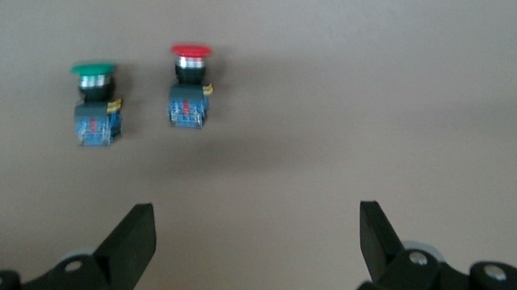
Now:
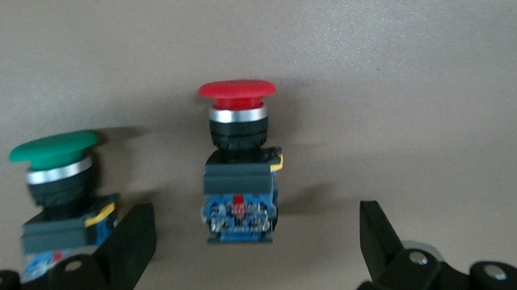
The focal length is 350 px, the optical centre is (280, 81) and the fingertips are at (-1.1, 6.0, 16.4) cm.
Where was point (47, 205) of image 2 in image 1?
[87, 98]
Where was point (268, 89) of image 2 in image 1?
[208, 52]
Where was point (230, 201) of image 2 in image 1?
[181, 106]
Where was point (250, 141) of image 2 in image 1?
[195, 78]
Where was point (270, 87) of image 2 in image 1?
[209, 51]
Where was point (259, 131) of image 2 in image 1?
[200, 73]
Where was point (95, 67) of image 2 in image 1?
[114, 27]
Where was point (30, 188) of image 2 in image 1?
[79, 89]
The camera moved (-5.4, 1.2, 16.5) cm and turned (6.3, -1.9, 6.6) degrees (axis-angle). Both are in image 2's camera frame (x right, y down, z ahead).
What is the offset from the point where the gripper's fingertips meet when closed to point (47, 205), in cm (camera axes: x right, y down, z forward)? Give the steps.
Match in image 1: (87, 98)
Lens distortion: small
With the camera's turn undone = (87, 98) rotated by (-6.3, 1.9, -6.6) degrees = (105, 158)
Parallax in x = 105 - 47 = 58 px
Pixels from centre = 105 - 280 = -175 px
Depth = (focal length * move right - pixels from centre * move ahead) / parallax = (350 * (-5.4) - (-175) * 16.5) / 58 = (-1890 - (-2887.5)) / 58 = 997.5 / 58 = 17.2 cm
Right of the camera: about -11.6 cm
Down from the camera: about 6.2 cm
From the fingertips = (right, down, depth) - fingertips = (-11.6, 6.2, 17.2) - (-1.1, 6.0, 16.4) = (-10.5, 0.2, 0.8) cm
Between the fingers? no
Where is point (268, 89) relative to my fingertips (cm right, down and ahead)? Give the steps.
Match in image 1: (208, 52)
Lens distortion: small
With the camera's turn undone = (208, 52) rotated by (-6.3, 1.9, -6.6) degrees = (220, 98)
Parallax in x = 220 - 268 = -48 px
Pixels from centre = 220 - 280 = -60 px
Depth = (focal length * move right - pixels from centre * move ahead) / parallax = (350 * (-5.4) - (-60) * 16.5) / (-48) = (-1890 - (-990)) / (-48) = -900 / (-48) = 18.8 cm
Right of the camera = (x - centre x) * depth / focal length = (268 - 280) * 18.8 / 350 = -0.6 cm
Down from the camera = (y - centre y) * depth / focal length = (89 - 81) * 18.8 / 350 = 0.4 cm
From the fingertips = (right, down, depth) - fingertips = (-0.6, 0.4, 18.8) - (-1.1, 6.0, 16.4) = (0.5, -5.6, 2.4) cm
Between the fingers? no
